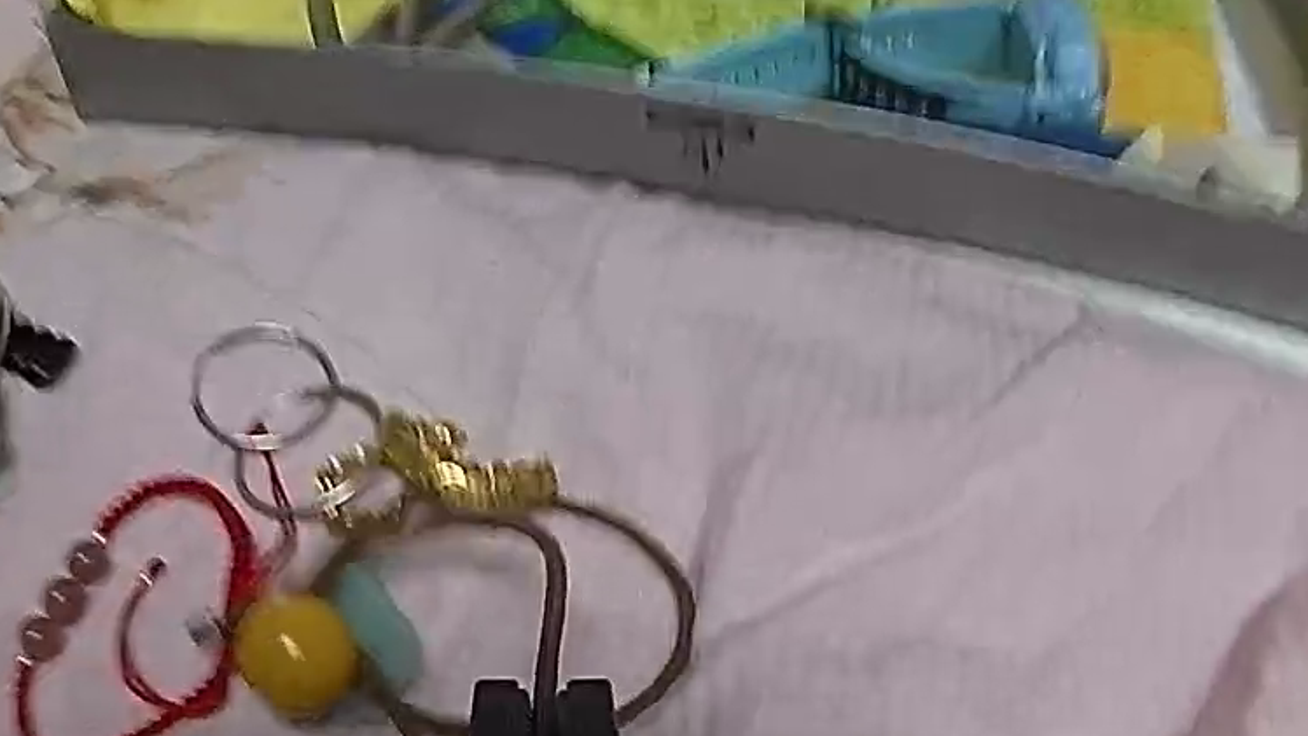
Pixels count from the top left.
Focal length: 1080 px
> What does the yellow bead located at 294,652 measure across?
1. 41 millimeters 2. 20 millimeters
2.
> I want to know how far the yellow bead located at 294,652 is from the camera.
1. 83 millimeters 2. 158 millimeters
2.
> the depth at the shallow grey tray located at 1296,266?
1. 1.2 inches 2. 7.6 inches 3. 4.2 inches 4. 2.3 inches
2.
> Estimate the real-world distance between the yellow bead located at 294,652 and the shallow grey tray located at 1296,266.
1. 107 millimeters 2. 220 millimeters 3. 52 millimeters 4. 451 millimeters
2.
